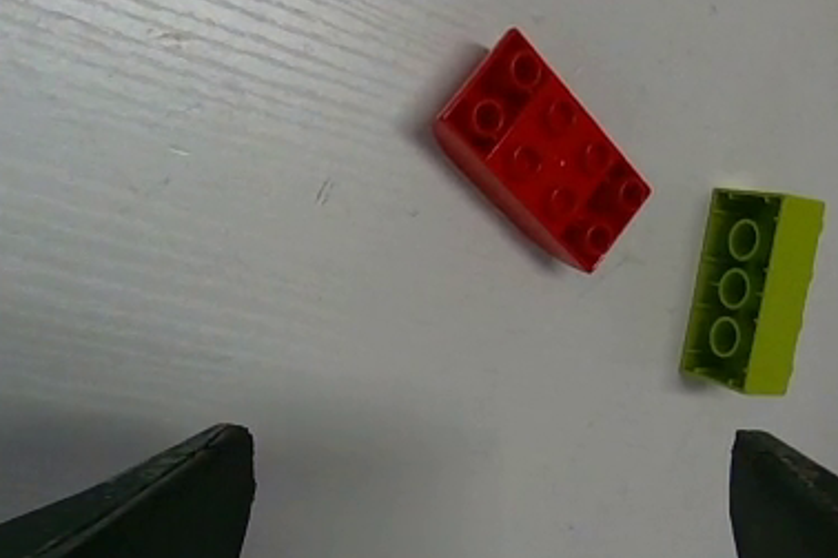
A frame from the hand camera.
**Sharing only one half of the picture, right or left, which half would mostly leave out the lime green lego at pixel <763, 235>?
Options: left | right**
left

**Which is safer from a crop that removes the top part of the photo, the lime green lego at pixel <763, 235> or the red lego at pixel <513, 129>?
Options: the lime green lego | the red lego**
the lime green lego

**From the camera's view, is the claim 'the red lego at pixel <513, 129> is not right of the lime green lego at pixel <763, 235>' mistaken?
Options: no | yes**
no

